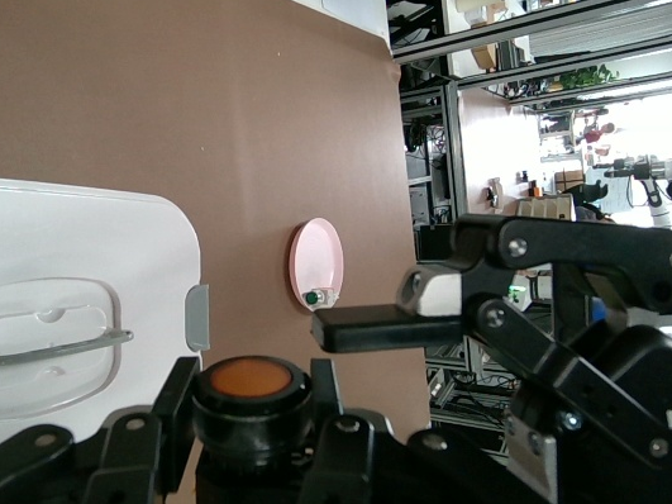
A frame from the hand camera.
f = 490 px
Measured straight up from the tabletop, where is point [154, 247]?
15.2 cm
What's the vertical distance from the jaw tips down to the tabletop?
39.7 cm
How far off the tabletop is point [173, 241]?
15.2 cm
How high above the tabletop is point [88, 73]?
0.0 cm
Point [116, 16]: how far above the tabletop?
0.0 cm
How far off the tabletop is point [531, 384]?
47.6 cm
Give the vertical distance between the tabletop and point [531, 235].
47.8 cm
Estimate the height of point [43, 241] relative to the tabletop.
15.1 cm
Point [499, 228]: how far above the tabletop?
47.0 cm
